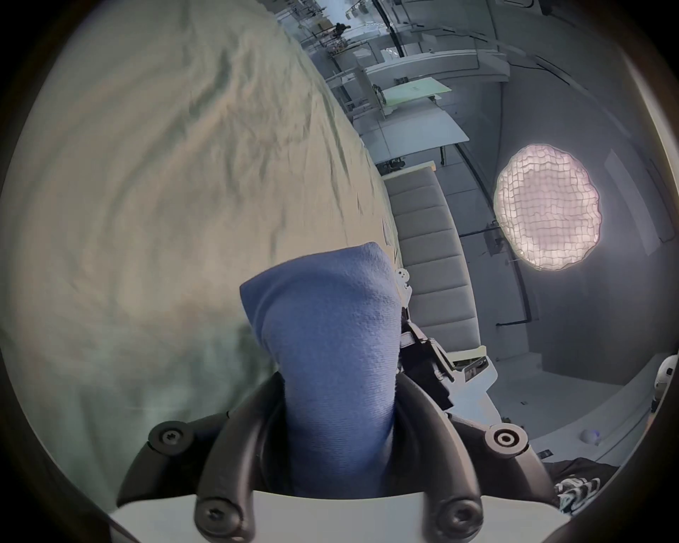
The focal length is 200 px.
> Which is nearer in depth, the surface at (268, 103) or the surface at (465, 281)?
surface at (268, 103)
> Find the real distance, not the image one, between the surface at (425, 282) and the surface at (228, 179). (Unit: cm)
99.4
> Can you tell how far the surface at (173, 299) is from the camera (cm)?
9.9
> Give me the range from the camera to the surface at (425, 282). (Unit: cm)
97.6
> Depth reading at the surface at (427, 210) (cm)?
106.3
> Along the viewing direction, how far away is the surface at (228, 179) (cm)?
15.3
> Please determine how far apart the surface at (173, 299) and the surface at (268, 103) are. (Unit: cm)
29.7
